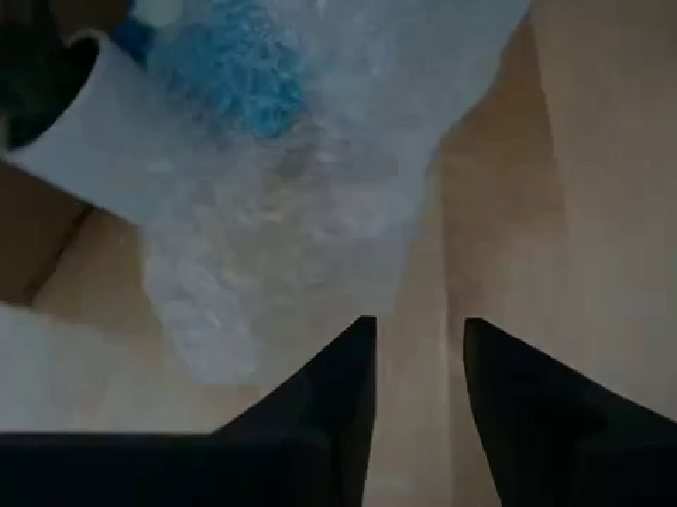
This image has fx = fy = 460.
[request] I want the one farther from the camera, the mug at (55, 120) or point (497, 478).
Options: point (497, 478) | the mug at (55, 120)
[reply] the mug at (55, 120)
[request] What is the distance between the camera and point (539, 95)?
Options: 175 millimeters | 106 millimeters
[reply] 175 millimeters
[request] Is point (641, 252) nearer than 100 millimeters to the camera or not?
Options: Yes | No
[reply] No
